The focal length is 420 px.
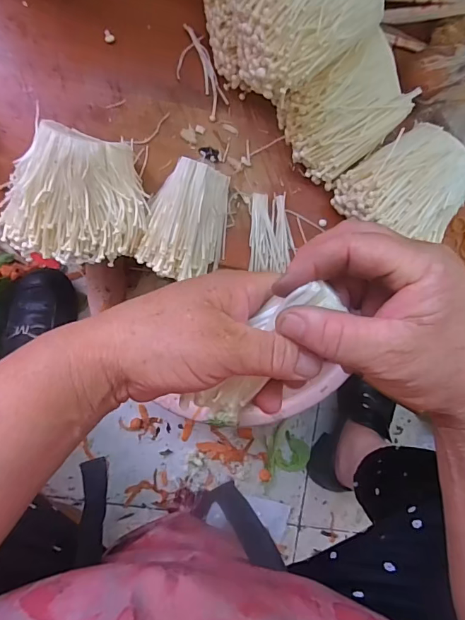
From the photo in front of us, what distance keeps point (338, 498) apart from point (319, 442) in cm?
10.6

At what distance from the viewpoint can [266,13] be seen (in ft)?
1.066

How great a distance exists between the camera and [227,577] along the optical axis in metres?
0.218

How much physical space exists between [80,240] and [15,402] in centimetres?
23.2

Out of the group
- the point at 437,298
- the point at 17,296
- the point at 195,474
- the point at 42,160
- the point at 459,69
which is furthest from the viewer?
the point at 195,474

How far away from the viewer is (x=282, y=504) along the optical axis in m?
0.739

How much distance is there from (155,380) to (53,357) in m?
0.050

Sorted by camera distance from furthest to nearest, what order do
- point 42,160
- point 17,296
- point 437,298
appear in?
1. point 17,296
2. point 42,160
3. point 437,298

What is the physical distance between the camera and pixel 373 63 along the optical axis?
0.377 meters

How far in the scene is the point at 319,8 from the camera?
0.317 metres

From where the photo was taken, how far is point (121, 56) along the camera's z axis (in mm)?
434

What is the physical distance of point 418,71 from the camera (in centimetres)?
41.6

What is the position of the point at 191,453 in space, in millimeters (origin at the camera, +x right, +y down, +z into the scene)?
(-71, 246, 722)

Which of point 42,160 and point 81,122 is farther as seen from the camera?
point 81,122

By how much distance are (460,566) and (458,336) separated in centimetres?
14.7

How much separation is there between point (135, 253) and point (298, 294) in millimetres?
239

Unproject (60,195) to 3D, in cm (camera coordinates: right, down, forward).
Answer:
(-15.4, -10.3, 37.6)

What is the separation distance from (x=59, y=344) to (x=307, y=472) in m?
0.642

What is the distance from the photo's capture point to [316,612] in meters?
0.213

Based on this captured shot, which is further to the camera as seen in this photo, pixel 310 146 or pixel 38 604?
pixel 310 146

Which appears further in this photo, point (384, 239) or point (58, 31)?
point (58, 31)

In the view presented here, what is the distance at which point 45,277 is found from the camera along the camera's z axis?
675mm

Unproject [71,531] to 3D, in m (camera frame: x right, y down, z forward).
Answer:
(-0.137, 0.188, 0.358)
